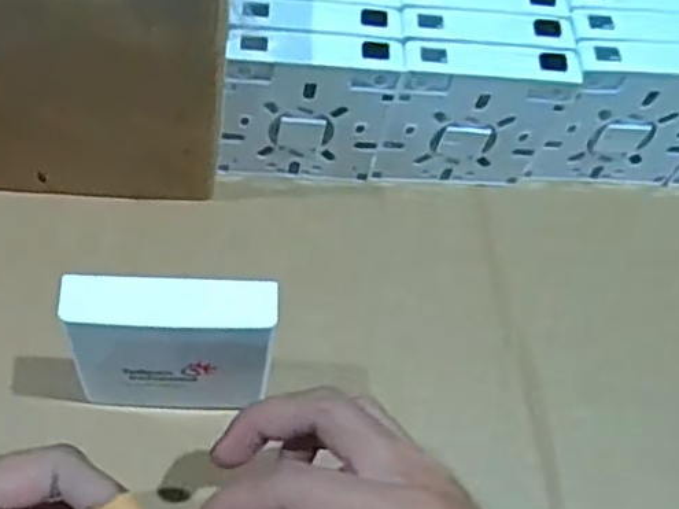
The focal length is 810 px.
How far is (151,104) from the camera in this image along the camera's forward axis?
380mm

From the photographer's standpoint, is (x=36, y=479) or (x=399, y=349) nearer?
(x=36, y=479)

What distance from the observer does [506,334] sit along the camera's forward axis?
0.43m

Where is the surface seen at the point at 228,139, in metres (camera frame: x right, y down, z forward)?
(-0.060, -0.061, 0.435)

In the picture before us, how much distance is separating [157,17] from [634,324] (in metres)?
0.29

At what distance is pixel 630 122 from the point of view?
0.46 meters

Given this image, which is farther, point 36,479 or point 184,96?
point 184,96

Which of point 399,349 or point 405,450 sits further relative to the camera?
point 399,349

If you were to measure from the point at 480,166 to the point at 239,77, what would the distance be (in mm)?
151

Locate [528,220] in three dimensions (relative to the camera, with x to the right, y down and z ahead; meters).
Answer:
(0.104, -0.017, 0.477)

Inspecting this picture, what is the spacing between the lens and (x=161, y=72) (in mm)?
361

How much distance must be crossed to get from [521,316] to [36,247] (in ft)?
0.87

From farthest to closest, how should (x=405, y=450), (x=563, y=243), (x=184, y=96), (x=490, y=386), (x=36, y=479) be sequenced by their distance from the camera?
(x=563, y=243) > (x=490, y=386) > (x=184, y=96) > (x=405, y=450) > (x=36, y=479)

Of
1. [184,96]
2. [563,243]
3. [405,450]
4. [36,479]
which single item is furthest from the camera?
[563,243]

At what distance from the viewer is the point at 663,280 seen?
467 mm

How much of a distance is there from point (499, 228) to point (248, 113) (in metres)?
0.16

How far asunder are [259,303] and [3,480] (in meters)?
0.12

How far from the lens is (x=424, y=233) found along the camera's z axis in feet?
1.51

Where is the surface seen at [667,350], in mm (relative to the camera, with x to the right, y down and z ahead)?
(168, 52, 443)

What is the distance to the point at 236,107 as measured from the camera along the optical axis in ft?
1.36

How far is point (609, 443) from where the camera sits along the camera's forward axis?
16.05 inches

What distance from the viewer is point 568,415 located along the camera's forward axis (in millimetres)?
413

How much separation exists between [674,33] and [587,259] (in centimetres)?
11.9
